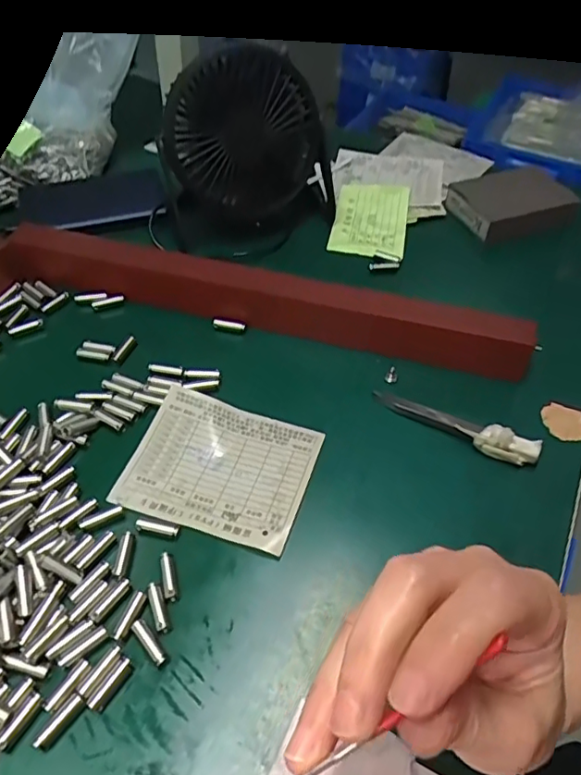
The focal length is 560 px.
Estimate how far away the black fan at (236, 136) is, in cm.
46.8
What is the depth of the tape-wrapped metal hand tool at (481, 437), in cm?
36.0
